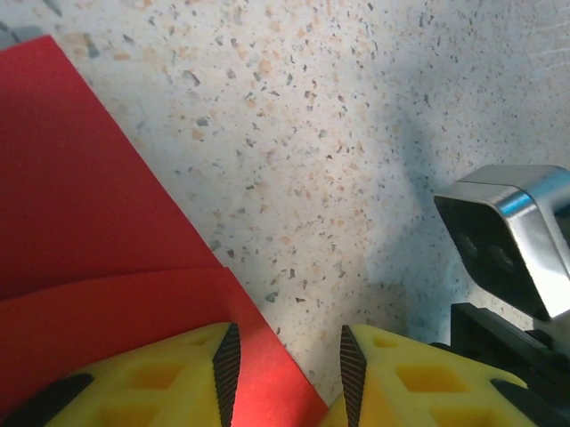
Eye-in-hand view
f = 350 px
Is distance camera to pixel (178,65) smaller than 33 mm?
No
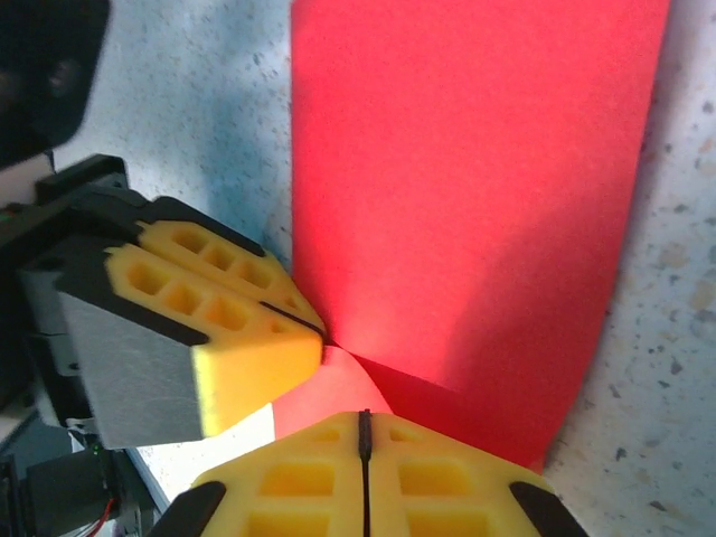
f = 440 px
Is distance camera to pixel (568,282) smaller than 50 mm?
No
